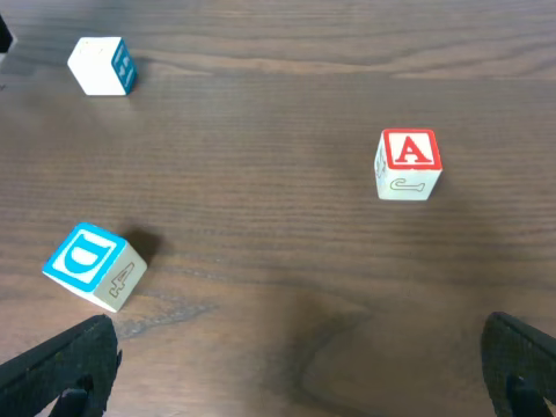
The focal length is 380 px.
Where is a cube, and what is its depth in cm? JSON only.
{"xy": [100, 61], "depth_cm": 25.2}
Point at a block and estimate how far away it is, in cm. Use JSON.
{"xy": [96, 266], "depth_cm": 17.4}
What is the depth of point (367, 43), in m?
0.30
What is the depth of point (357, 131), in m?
0.26
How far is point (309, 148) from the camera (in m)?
0.25
